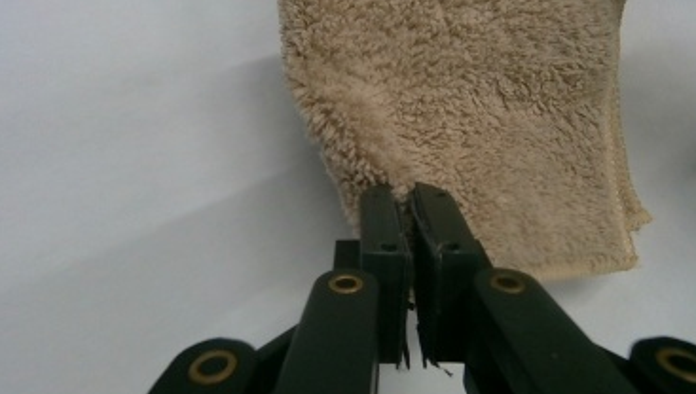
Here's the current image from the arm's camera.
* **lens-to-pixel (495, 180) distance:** 13cm
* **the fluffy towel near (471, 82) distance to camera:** 13cm
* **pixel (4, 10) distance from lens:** 15cm
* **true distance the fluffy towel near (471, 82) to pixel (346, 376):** 11cm
